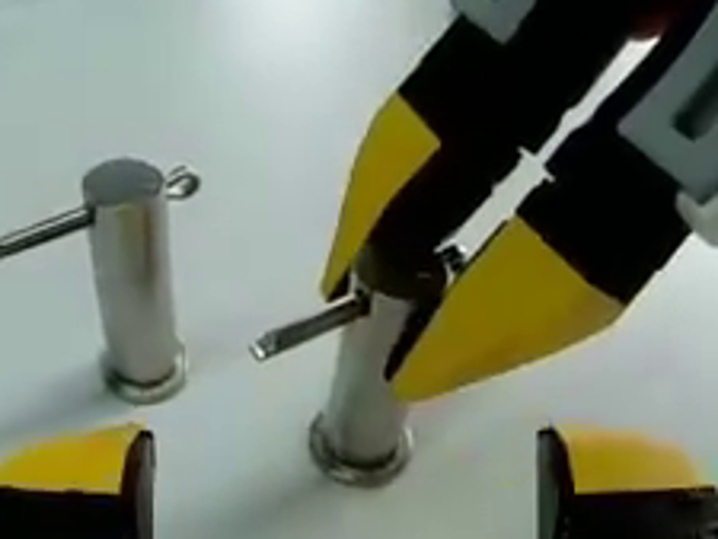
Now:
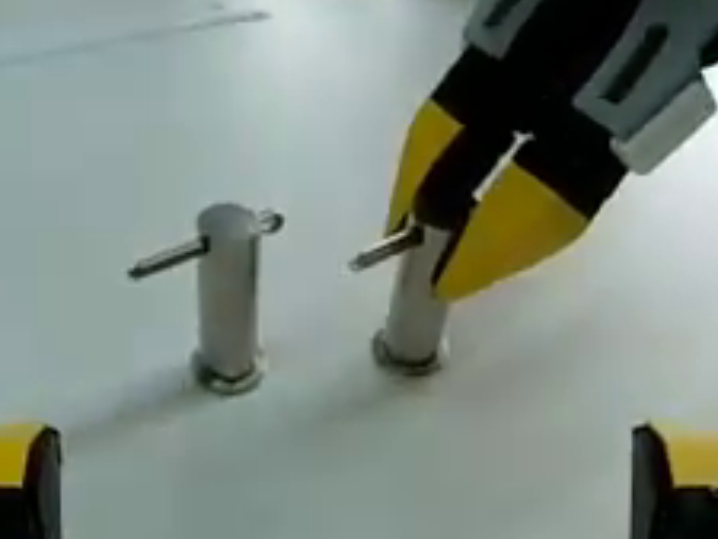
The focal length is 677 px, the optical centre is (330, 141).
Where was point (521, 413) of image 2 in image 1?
[509, 430]
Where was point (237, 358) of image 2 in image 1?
[149, 357]
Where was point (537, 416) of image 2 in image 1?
[529, 434]
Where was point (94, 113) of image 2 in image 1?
[29, 67]
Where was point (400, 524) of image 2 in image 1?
out of view
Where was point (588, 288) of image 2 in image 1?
hidden
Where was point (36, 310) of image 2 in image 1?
out of view
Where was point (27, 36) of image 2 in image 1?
out of view
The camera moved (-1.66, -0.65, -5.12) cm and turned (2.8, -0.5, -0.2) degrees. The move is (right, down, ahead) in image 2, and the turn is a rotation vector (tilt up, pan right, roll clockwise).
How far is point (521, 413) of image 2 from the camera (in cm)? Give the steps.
In image 1: (509, 430)
Lens distortion: too large to triangulate
Depth ≈ 22.2 cm
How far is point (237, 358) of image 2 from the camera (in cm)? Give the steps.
In image 1: (149, 357)
Lens distortion: too large to triangulate
Depth ≈ 21.4 cm
